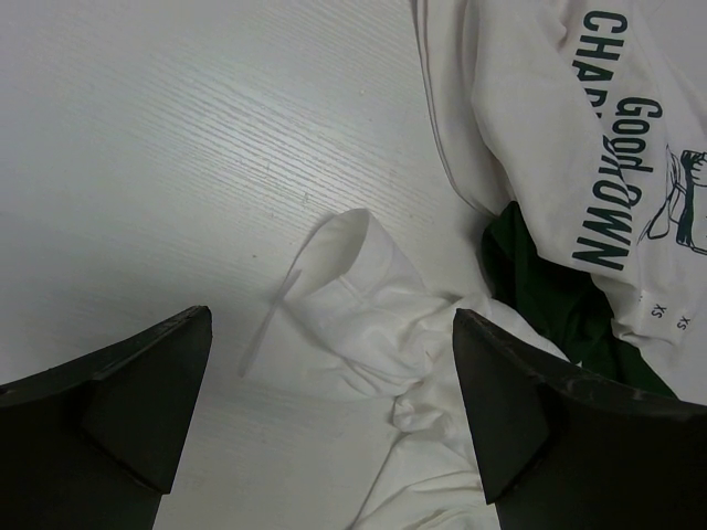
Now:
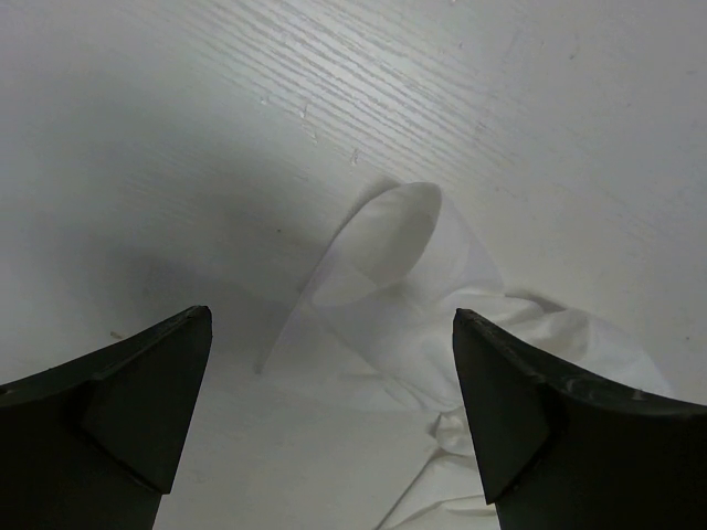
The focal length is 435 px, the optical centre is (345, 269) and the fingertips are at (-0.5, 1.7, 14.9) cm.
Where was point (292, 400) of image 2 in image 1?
[269, 399]
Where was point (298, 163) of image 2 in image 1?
[265, 205]
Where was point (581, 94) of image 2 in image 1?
[457, 147]
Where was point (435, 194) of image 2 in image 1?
[365, 215]
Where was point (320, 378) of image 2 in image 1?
[293, 373]
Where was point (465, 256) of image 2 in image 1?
[390, 256]
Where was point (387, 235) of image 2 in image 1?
[335, 254]
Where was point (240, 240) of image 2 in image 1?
[224, 264]
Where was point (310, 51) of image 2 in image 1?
[269, 128]
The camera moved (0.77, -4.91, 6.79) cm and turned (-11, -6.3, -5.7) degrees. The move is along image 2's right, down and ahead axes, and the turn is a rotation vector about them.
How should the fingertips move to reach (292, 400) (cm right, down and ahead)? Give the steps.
Same point in image 1: (269, 399)
Lens distortion: small
With the camera's turn undone = (269, 399) rotated by (11, 6.3, 5.7) degrees = (312, 305)
Disparity in y = 305 - 400 = -95 px
Pixels from centre = 305 - 269 = 36 px
Depth = (focal length * move down - pixels from centre * move ahead) / disparity = (435 * (-4.91) - 36 * 6.79) / (-95) = (-2135.85 - 244.44) / (-95) = -2380.29 / (-95) = 25.1 cm
Right of the camera = (x - centre x) * depth / focal length = (292 - 345) * 25.1 / 435 = -3.1 cm
Down from the camera = (y - centre y) * depth / focal length = (400 - 269) * 25.1 / 435 = 7.6 cm
From the fingertips = (right, down, depth) - fingertips = (-3.1, 7.6, 25.1) - (-0.5, 1.7, 14.9) = (-2.6, 5.9, 10.2) cm
Between the fingers? no
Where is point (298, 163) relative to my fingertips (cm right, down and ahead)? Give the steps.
Same point in image 1: (265, 205)
Lens distortion: small
With the camera's turn undone = (265, 205) rotated by (11, 6.3, 5.7) degrees = (322, 112)
Disparity in y = 112 - 163 = -51 px
Pixels from centre = 112 - 269 = -157 px
Depth = (focal length * move down - pixels from centre * move ahead) / disparity = (435 * (-4.91) - (-157) * 6.79) / (-51) = (-2135.85 - (-1066.03)) / (-51) = -1069.82 / (-51) = 21.0 cm
Right of the camera = (x - centre x) * depth / focal length = (298 - 345) * 21.0 / 435 = -2.3 cm
Down from the camera = (y - centre y) * depth / focal length = (163 - 269) * 21.0 / 435 = -5.1 cm
From the fingertips = (right, down, depth) - fingertips = (-2.3, -5.1, 21.0) - (-0.5, 1.7, 14.9) = (-1.8, -6.8, 6.1) cm
Between the fingers? no
